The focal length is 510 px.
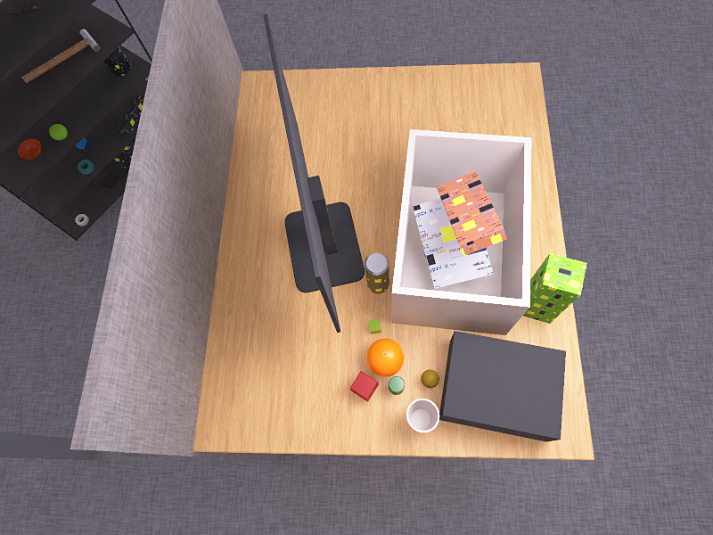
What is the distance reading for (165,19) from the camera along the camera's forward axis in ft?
3.331

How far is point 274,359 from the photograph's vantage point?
1183mm

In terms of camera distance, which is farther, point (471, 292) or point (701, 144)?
point (701, 144)

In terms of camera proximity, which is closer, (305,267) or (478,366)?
(478,366)

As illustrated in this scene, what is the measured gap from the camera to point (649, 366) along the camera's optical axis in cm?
201.5

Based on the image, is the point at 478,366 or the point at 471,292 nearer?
the point at 478,366

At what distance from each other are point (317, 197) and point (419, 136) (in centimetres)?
28.4

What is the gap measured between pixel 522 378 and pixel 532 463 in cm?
106.2

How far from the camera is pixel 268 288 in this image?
1248 millimetres

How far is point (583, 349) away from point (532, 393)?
117.1cm

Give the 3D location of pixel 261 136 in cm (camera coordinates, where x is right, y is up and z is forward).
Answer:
(-26.1, 35.9, 141.2)

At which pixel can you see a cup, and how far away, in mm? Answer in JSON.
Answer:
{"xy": [422, 415], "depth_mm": 1113}

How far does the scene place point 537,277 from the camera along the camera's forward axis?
3.505 ft

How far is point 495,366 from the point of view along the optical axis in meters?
1.050

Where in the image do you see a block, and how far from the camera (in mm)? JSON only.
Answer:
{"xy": [364, 386], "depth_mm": 1104}

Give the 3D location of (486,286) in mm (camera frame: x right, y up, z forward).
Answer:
(306, -45, 1211)

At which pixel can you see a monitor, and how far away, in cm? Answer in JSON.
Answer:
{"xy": [340, 215], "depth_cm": 129.7}

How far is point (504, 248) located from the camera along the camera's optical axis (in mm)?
1222

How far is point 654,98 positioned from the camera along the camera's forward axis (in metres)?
2.465

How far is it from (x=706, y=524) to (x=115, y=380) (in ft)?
6.655

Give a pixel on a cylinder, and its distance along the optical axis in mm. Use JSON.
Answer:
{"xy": [396, 385], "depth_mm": 1101}
